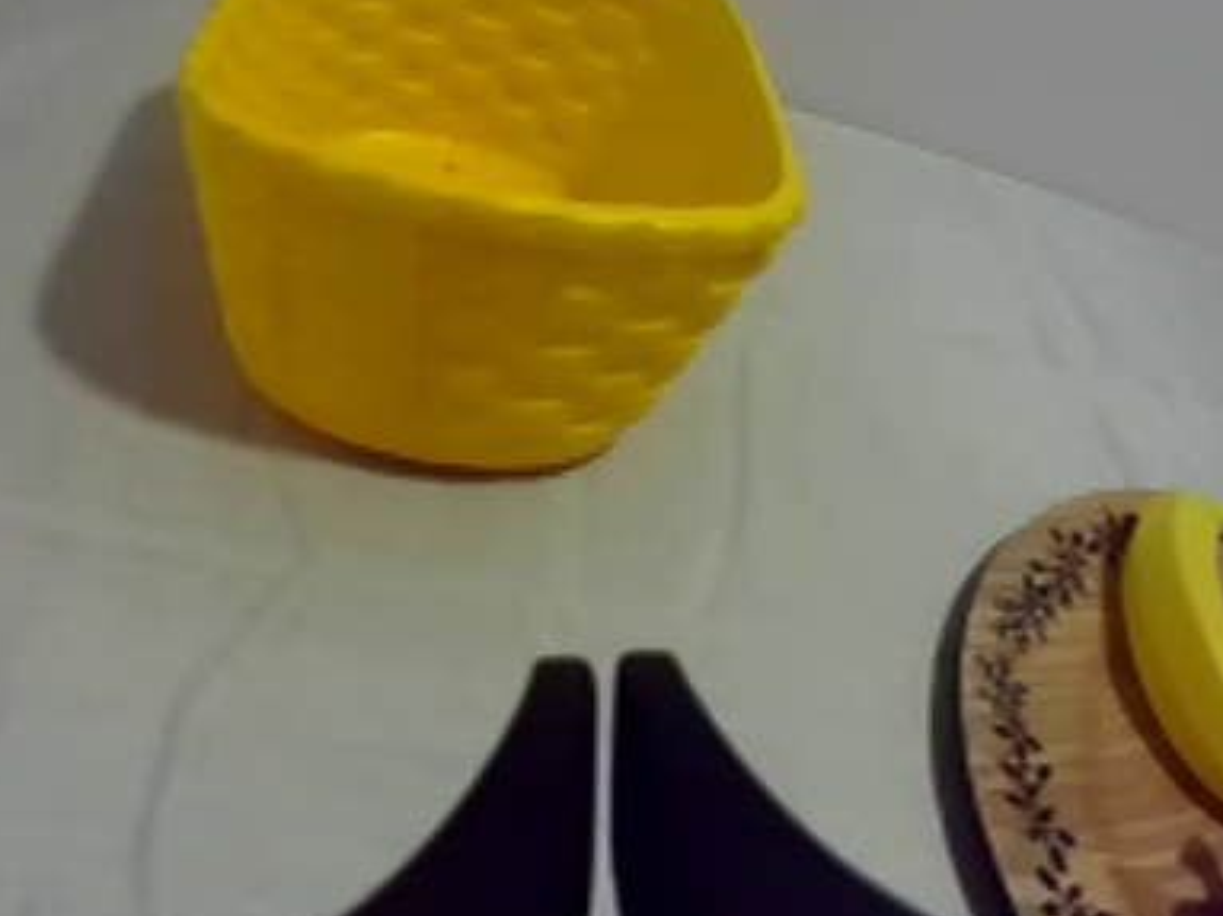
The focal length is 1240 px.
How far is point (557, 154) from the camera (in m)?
0.53
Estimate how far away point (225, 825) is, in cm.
28.5
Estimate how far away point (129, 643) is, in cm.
31.5
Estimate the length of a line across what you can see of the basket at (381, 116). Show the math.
Physical size ≈ 17.3 cm
Opposite edges: (179, 86), (738, 286)
Apparent size = √((738 - 179)² + (286 - 86)²) = 594 px
